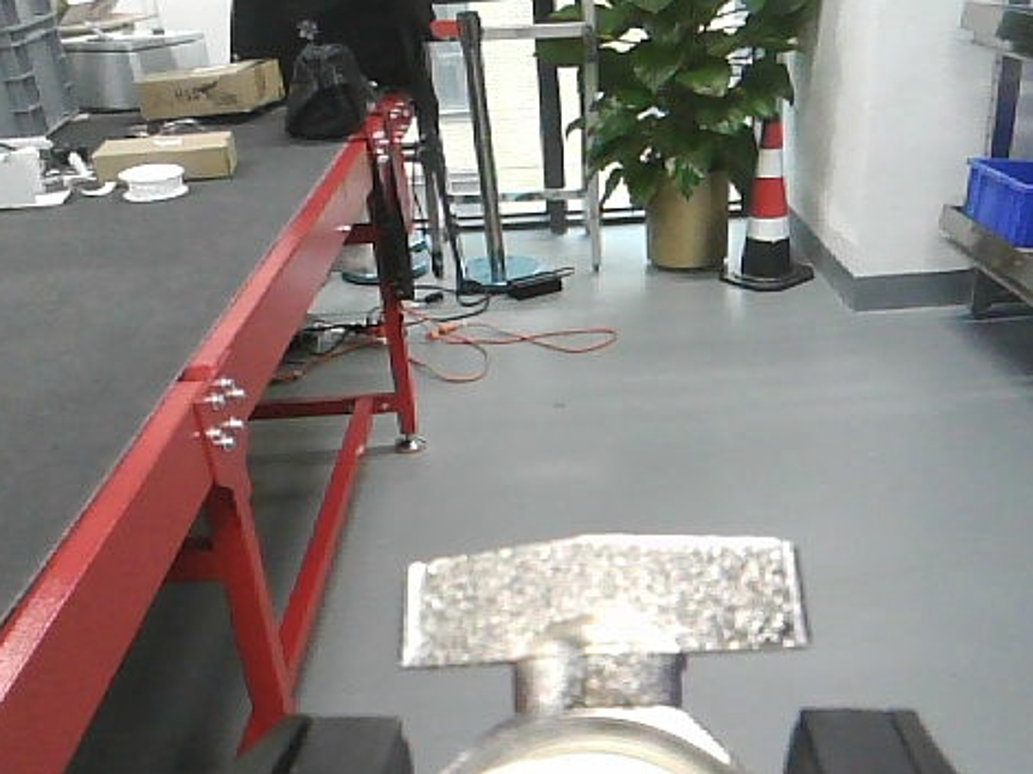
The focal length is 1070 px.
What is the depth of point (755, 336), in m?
3.107
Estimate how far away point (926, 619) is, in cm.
192.3
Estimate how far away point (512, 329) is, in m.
3.231
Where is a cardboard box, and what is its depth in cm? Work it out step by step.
Pixel: (202, 152)
Opposite edges: (93, 158), (235, 155)
Size in pixels = √((235 - 93)² + (158 - 155)²) = 142 px
Real size ≈ 25.1 cm
Distance = focal length × real size / size in pixels = 1070 × 25.1 / 142 = 189.1 cm
